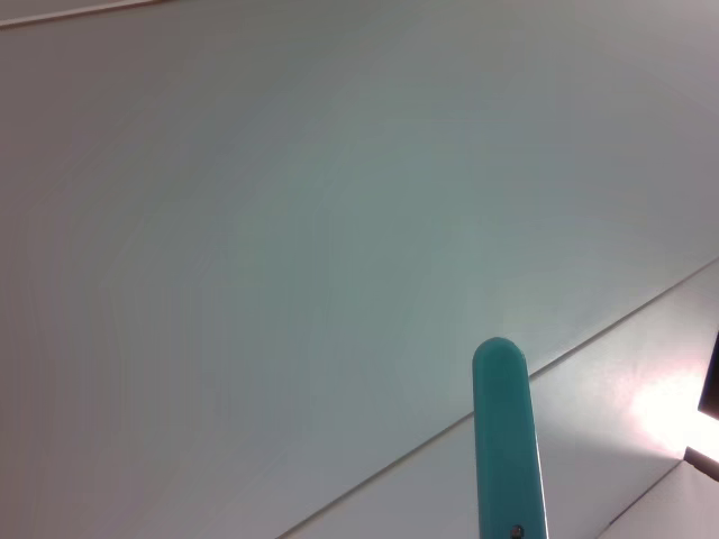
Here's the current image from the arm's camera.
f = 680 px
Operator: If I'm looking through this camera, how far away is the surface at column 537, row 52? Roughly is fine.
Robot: 53 centimeters.
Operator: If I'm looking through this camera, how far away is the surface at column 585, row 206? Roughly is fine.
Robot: 64 centimeters.
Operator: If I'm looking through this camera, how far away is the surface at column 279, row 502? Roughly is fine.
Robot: 53 centimeters.
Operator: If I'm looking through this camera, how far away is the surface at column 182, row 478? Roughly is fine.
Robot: 46 centimeters.
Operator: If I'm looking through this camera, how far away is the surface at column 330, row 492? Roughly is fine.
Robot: 56 centimeters.
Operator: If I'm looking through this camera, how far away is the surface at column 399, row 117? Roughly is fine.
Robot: 46 centimeters.
